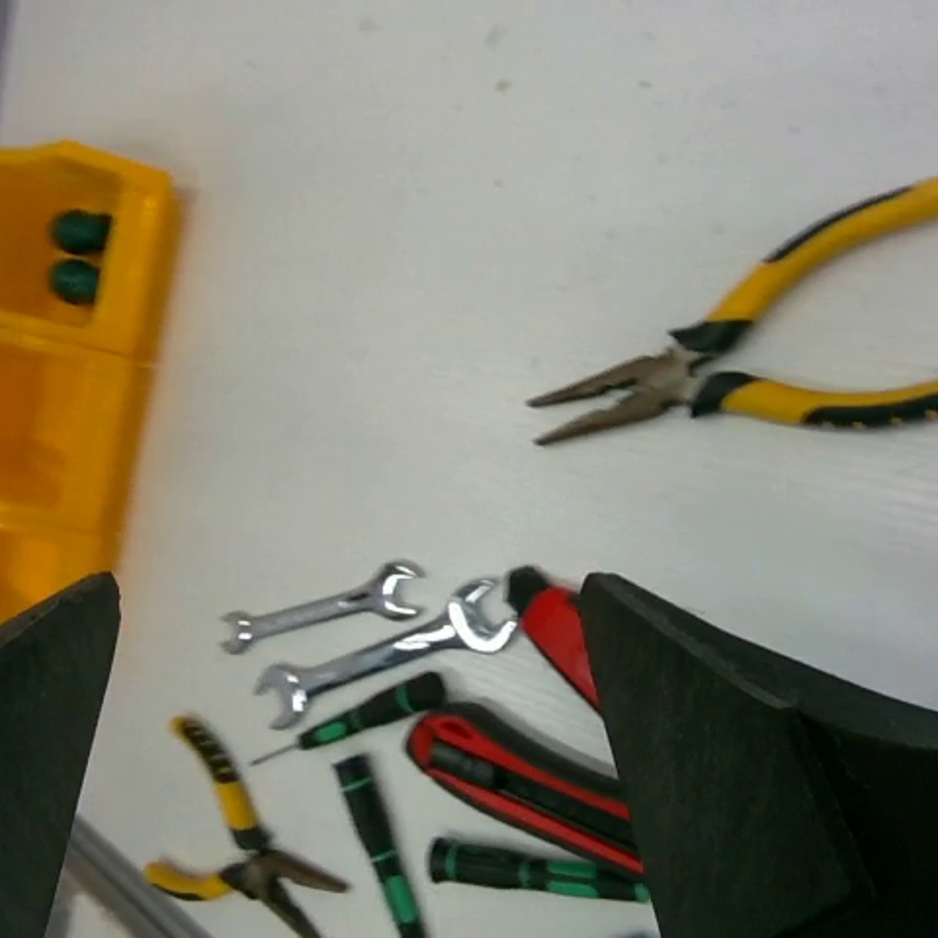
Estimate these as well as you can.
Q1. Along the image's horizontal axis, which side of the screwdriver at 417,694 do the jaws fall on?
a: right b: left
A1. b: left

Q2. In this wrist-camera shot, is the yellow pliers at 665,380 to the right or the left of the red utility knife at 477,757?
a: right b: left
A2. a: right

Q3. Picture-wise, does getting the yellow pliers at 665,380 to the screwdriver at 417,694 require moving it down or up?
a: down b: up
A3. a: down

